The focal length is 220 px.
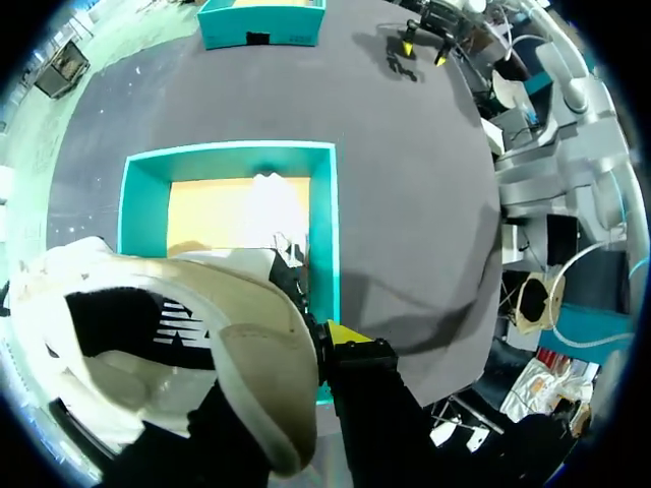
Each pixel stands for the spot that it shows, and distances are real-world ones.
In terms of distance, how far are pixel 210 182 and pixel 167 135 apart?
168 mm

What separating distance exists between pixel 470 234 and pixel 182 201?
677 millimetres

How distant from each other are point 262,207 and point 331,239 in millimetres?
110

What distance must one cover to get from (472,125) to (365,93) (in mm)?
407

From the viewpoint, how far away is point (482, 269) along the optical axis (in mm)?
487

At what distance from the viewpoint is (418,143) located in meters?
0.445

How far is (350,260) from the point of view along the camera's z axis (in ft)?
1.333

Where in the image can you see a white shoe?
(203, 347)

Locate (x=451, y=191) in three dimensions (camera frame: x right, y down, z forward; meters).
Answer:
(0.339, -0.131, 0.462)

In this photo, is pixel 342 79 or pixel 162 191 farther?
pixel 342 79

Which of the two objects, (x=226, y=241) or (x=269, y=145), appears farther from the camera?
(x=226, y=241)

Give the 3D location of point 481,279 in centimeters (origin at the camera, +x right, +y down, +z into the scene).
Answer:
(47.5, 10.4, 48.6)

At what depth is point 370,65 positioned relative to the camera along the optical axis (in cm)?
42.6

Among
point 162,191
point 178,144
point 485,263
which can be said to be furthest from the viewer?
point 485,263

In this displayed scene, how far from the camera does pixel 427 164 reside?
44.8cm

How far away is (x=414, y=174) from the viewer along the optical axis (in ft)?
1.440

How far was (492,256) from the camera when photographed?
0.498 meters

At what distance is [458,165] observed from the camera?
18.56 inches
